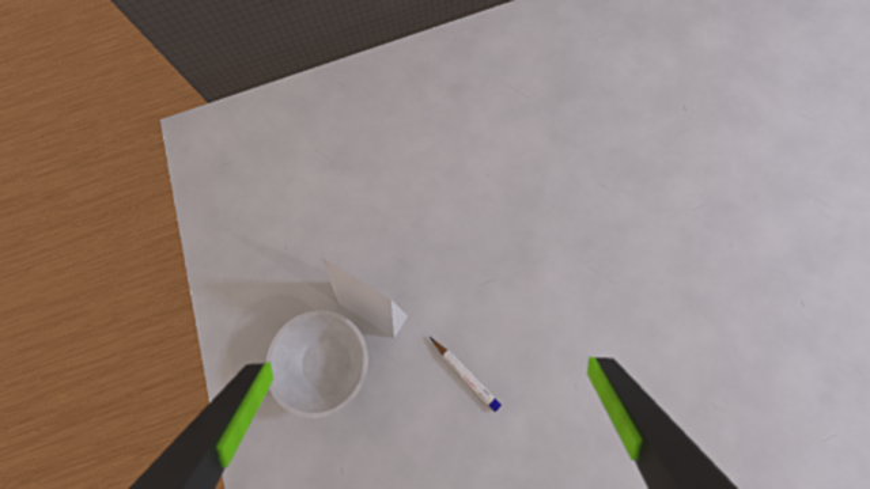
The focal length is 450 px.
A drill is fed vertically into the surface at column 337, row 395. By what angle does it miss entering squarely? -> 55 deg
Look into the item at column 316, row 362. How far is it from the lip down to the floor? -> 1.3 inches
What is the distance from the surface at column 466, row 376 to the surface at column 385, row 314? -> 4.4 inches
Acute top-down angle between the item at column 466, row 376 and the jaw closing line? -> 47 deg
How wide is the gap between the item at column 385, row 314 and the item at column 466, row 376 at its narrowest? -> 1.3 inches
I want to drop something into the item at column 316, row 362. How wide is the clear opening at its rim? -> 3.8 inches
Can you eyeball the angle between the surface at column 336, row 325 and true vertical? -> 35 deg
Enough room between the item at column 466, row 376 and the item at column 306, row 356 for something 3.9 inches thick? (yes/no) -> No
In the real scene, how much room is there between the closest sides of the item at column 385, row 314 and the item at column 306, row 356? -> 0.7 inches
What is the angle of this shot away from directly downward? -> 17 deg
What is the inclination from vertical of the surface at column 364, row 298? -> 14 deg
